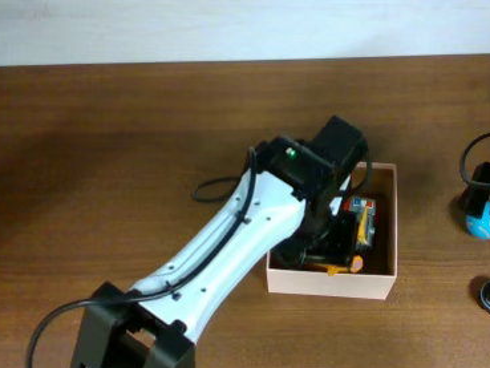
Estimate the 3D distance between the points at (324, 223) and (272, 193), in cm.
15.1
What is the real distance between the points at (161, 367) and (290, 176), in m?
0.213
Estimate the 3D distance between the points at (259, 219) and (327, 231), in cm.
18.8
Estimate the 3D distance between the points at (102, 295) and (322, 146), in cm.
28.8
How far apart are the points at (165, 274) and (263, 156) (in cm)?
15.4
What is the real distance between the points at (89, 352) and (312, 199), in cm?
24.4
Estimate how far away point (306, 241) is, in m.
0.704
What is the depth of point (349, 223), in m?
0.740
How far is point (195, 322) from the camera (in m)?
0.480
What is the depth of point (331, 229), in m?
0.721
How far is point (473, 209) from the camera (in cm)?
72.7
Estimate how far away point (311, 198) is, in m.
0.575
